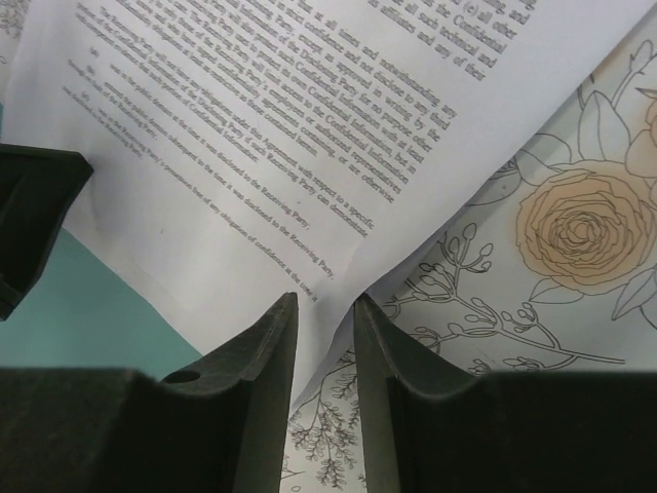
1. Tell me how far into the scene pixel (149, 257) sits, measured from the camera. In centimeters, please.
20.2 cm
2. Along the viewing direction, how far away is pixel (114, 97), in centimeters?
18.2 cm
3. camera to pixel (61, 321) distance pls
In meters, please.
0.248 m
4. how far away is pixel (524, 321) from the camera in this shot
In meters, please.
0.139 m
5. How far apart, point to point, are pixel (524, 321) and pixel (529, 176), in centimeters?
5.0 cm
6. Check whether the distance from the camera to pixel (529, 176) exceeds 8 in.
nope
